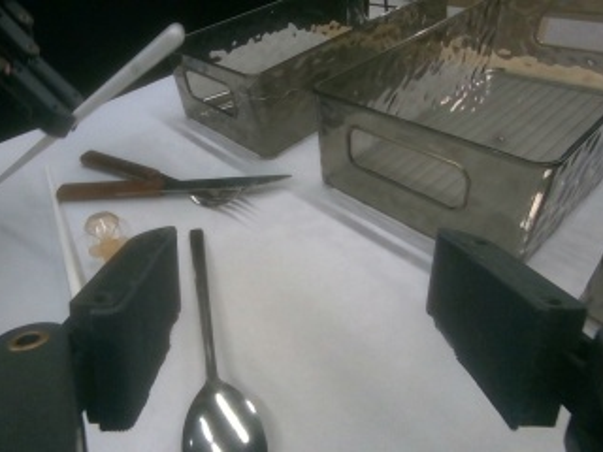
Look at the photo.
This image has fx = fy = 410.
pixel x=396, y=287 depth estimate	24 cm
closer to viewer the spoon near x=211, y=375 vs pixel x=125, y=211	the spoon near x=211, y=375
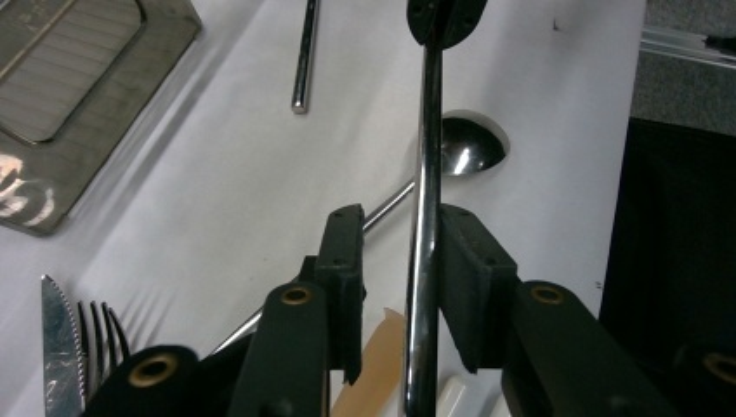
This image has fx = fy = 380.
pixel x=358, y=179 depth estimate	19 cm
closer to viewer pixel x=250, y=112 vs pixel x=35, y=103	pixel x=35, y=103
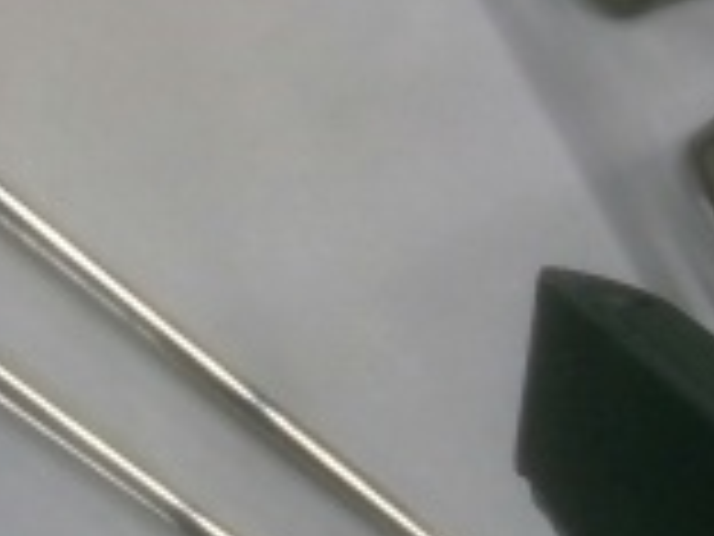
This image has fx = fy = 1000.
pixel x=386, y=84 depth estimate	23 cm
